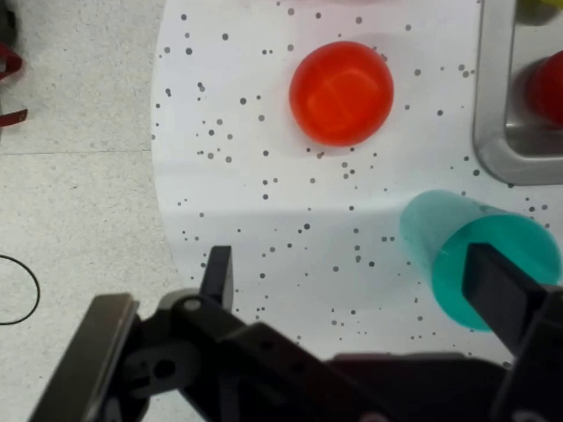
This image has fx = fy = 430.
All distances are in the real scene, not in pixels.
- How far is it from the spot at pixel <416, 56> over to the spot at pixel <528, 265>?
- 109 mm
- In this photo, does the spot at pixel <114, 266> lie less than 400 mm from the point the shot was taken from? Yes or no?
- no
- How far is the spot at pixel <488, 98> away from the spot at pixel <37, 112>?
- 789 mm
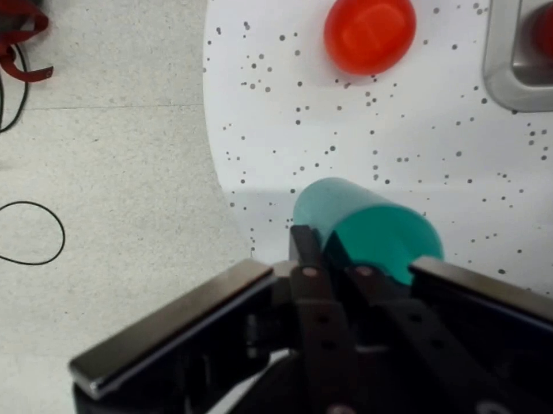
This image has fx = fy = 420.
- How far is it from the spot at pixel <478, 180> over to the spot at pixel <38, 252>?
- 924 mm
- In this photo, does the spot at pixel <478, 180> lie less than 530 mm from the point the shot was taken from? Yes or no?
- yes
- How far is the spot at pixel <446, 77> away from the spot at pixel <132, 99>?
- 684 mm
